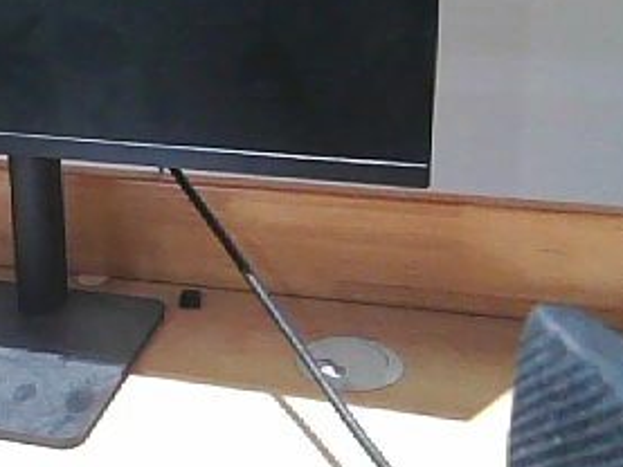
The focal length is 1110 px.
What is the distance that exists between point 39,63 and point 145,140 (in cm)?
7.3

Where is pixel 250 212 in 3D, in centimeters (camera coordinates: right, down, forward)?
(-4.3, -1.5, 80.2)

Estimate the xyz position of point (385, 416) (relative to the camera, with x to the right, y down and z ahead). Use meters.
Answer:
(0.042, 0.105, 0.675)

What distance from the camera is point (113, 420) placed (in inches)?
25.83

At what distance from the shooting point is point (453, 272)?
31.23 inches

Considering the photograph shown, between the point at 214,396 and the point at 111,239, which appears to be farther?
the point at 111,239

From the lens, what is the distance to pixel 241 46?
576 mm

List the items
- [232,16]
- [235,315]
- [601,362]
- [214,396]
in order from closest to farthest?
[601,362]
[232,16]
[214,396]
[235,315]

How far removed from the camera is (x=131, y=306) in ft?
2.552

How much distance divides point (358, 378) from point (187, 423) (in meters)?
0.116

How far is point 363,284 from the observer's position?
808 millimetres

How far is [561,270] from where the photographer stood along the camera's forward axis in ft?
2.555

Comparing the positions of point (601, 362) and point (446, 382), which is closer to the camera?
point (601, 362)

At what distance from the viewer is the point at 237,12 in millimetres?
571

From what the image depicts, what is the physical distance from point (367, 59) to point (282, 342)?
0.252 m

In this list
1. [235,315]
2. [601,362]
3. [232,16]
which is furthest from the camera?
[235,315]

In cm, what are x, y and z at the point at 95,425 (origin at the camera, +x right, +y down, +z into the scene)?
(-12.5, 11.1, 65.0)

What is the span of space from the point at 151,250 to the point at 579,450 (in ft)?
2.379

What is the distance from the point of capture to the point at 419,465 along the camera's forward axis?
0.633 m

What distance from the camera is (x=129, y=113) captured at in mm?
601

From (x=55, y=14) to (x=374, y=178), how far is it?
0.194 metres

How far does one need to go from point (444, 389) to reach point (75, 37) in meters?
0.308

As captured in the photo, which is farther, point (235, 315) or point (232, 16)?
point (235, 315)
